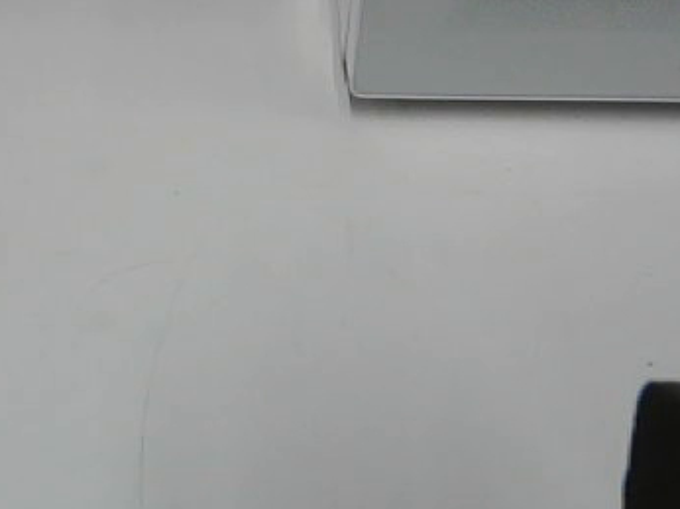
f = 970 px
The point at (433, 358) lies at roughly 16.7 inches from the camera.
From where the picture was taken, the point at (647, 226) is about 19.1 inches away.
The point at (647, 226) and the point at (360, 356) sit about 6.4 inches from each other.
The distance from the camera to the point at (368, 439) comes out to 15.6 inches.
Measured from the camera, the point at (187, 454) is 15.1 inches away.
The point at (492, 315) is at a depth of 17.4 inches.
